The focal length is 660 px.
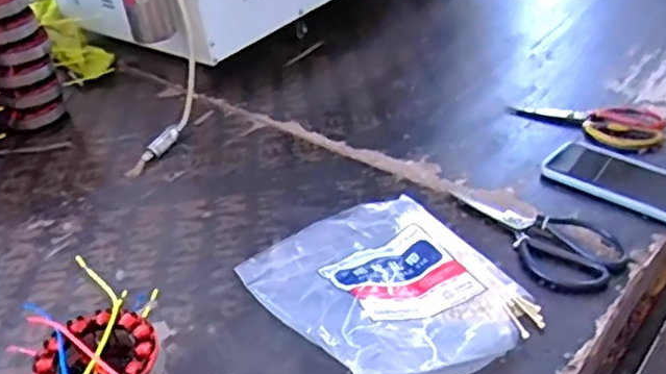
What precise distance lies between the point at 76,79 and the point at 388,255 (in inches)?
25.47

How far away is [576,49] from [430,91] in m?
0.256

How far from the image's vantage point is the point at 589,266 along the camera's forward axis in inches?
24.33

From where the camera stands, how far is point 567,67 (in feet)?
3.239

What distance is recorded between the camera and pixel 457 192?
738mm

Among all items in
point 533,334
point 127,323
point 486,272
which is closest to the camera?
point 127,323

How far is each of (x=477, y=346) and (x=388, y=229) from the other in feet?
0.609

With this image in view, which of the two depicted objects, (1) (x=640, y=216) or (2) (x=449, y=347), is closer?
(2) (x=449, y=347)

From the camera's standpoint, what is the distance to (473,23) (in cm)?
119.1

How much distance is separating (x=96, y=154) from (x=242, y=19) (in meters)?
0.307

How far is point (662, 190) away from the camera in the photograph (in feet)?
2.477

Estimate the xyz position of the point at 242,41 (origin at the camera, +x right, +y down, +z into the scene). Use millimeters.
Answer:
(-138, -223, 1012)

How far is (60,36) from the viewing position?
3.412ft

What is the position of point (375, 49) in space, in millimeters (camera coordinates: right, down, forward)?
(74, -238, 1147)

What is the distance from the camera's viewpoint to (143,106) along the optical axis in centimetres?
97.1

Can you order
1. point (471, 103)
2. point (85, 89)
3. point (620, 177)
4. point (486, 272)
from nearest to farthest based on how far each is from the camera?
point (486, 272)
point (620, 177)
point (471, 103)
point (85, 89)

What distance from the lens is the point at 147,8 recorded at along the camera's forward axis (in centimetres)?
89.8

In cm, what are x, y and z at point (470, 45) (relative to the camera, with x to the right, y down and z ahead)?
(23.0, -23.7, 110.2)

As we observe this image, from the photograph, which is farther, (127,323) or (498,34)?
(498,34)

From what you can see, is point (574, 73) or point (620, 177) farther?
point (574, 73)

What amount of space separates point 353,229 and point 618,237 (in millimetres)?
264

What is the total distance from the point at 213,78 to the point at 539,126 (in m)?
0.476

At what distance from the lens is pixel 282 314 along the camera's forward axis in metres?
0.581
